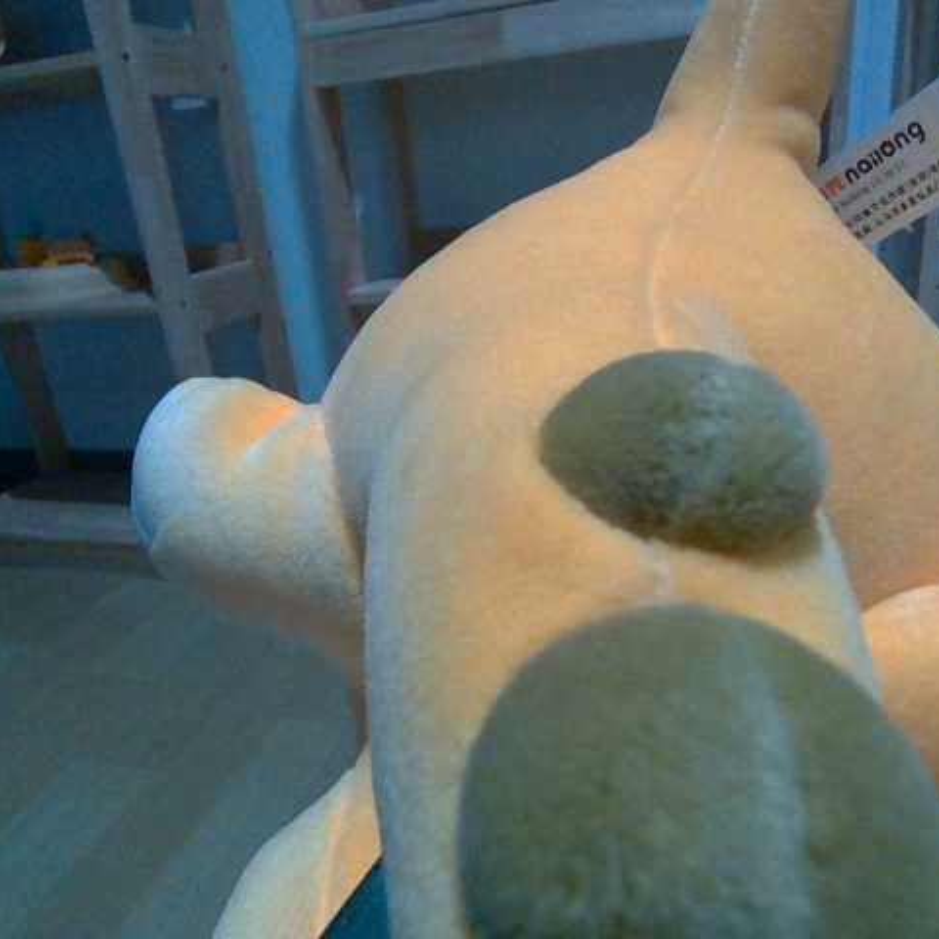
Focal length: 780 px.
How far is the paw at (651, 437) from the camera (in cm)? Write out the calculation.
Real span ≈ 2.3 cm
Endpoints: (551, 413), (824, 481)
Span in the image = √((824 - 551)² + (481 - 413)²) = 281 px
Depth = focal length × real span / span in the image = 780 × 2.3 / 281 = 6.4 cm
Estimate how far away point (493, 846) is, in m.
0.05
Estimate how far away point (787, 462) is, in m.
0.06
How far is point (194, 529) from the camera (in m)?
0.13
